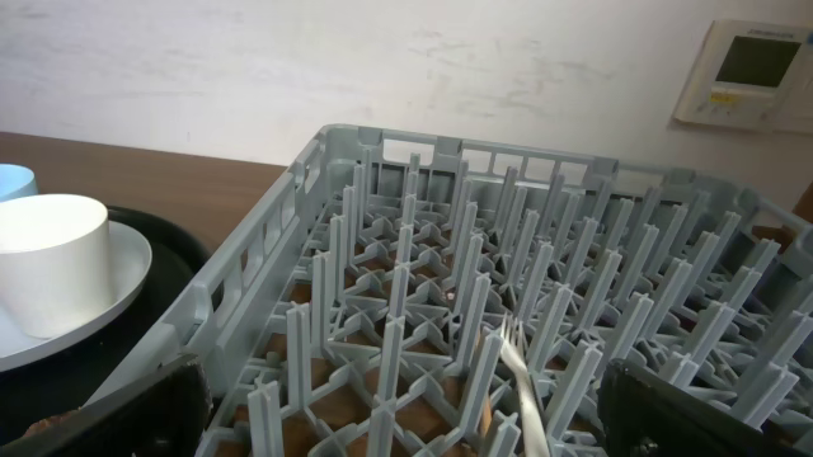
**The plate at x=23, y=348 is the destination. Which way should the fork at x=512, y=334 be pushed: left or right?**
left

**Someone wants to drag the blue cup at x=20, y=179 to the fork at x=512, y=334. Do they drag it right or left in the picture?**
right

